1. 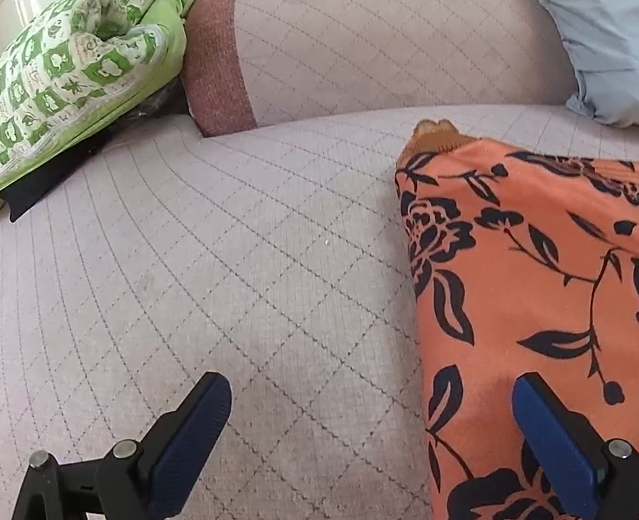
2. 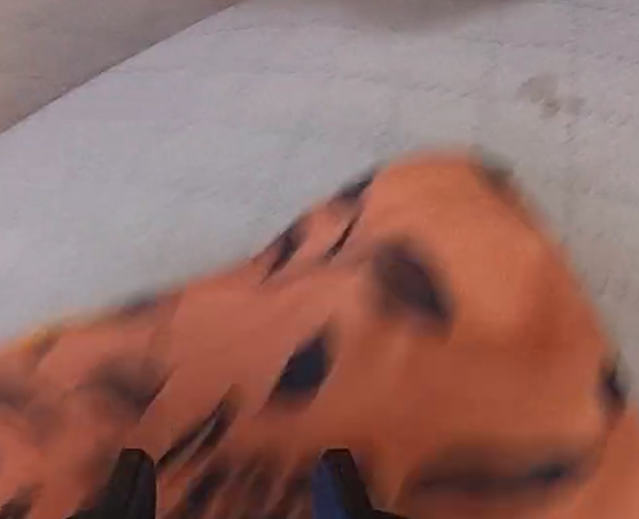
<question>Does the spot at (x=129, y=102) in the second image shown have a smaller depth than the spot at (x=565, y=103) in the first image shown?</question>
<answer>Yes.</answer>
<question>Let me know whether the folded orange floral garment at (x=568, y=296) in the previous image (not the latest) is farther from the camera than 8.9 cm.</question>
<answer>Yes.</answer>
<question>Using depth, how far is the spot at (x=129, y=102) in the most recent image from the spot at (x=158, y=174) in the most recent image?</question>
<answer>6.5 cm.</answer>
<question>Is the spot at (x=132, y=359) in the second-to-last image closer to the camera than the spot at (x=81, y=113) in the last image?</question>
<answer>Yes.</answer>
